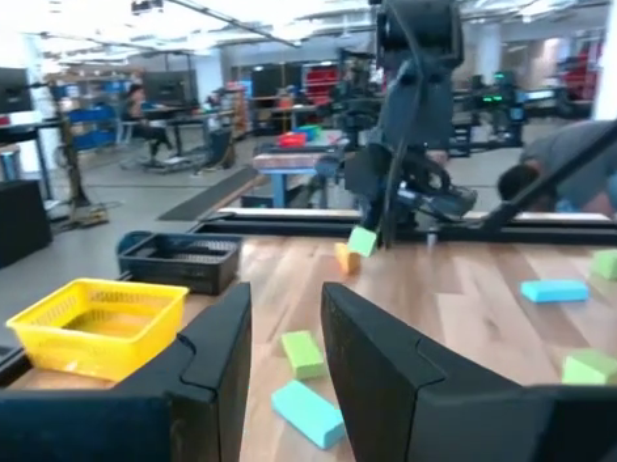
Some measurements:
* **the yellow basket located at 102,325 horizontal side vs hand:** left
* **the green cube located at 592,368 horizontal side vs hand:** right
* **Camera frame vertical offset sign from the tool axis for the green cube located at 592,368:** down
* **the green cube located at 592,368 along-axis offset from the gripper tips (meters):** 0.185
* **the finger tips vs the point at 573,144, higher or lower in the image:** lower
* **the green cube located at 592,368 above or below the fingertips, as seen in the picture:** below
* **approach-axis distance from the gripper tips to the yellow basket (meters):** 0.339
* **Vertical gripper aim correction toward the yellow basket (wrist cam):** down
